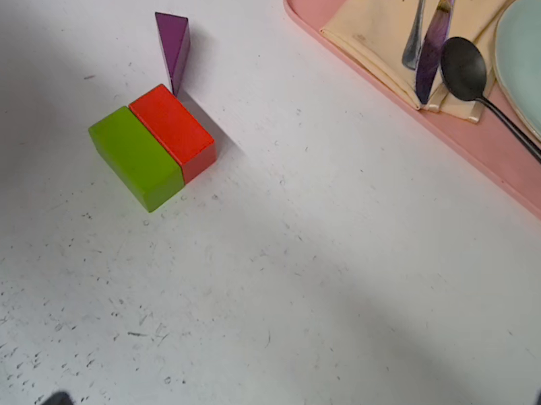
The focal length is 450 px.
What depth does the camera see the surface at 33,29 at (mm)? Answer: about 373 mm
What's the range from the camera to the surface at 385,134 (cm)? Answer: about 36.2 cm
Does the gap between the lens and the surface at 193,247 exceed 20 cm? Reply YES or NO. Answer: YES
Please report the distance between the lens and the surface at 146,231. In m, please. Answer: about 0.317 m
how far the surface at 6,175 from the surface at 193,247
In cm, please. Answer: about 13.6 cm
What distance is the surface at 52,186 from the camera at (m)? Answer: about 0.323 m
